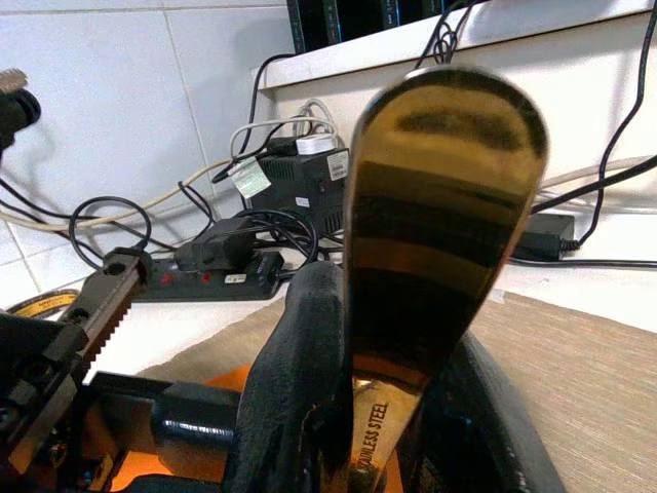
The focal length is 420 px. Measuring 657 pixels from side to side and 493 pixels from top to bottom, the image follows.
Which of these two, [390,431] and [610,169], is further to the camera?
[610,169]

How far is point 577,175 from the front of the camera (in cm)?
38.3

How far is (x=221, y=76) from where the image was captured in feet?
2.195

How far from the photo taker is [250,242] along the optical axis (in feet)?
1.488

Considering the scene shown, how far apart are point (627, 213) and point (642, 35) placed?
0.152 metres

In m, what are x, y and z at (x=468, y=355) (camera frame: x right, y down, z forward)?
(0.022, 0.018, 0.065)

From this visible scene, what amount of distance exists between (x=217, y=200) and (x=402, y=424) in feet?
2.161

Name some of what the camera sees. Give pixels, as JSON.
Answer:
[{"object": "gold steel spoon", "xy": [431, 235]}]

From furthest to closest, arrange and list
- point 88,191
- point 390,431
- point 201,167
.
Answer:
point 201,167 → point 88,191 → point 390,431

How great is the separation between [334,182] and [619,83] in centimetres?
32.4

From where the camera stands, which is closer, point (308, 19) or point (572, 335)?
point (572, 335)

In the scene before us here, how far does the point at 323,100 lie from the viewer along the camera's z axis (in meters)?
0.640

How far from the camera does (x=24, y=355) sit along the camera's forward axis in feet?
0.361

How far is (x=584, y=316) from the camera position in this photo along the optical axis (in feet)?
1.012

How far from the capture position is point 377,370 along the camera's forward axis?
0.220 feet

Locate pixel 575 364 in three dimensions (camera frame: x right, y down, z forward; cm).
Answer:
(16.2, 8.0, 26.6)

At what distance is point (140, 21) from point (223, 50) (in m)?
0.127

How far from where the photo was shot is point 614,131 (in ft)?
1.215
